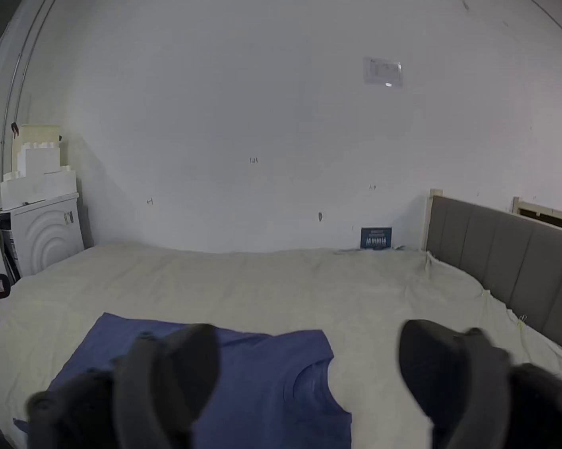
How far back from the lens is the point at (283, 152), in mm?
Its depth is about 1096 mm.

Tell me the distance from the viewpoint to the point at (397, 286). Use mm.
That's 708 mm.

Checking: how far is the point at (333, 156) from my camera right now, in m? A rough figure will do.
I'd estimate 1.08 m.

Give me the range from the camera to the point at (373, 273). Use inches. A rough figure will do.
Approximately 33 in.

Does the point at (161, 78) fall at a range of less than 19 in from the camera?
No

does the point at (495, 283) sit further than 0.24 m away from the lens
Yes

